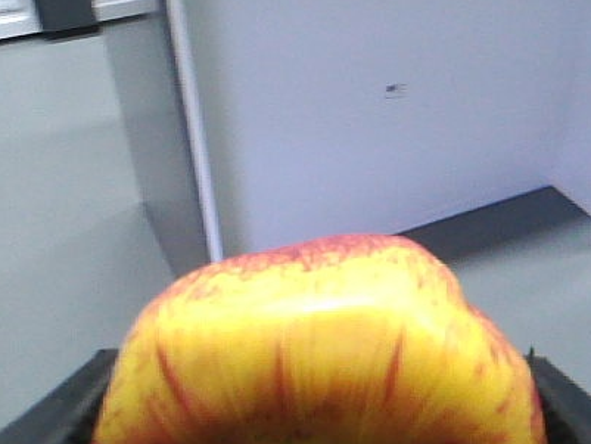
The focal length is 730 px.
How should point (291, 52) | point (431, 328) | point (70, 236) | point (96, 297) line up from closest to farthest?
1. point (431, 328)
2. point (291, 52)
3. point (96, 297)
4. point (70, 236)

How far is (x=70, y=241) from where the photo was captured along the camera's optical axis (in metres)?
2.064

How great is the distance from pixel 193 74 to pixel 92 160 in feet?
4.262

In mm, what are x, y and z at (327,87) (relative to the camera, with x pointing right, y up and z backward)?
(75, 309, -1674)

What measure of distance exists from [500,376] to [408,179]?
1.870 m

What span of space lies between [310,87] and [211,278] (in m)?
1.581

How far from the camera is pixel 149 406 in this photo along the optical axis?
9.4 cm

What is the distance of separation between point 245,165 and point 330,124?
231 mm

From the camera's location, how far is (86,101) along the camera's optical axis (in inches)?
107.11

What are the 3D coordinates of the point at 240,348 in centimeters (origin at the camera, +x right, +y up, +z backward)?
(-0.7, -1.6, -9.1)

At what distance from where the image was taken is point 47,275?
1956 millimetres

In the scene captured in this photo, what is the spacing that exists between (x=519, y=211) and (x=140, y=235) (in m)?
1.083

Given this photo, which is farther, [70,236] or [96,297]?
[70,236]

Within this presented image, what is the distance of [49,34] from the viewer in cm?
318.2

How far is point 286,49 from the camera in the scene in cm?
157.5

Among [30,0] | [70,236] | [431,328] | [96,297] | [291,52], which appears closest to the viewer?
[431,328]

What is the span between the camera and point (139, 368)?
0.320ft

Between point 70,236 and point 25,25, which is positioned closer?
point 70,236

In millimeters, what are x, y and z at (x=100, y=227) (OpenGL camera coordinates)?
(-554, -17, -2106)

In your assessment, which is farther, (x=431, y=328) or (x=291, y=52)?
(x=291, y=52)

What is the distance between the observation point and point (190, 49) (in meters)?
1.250

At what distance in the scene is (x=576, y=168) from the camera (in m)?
2.068
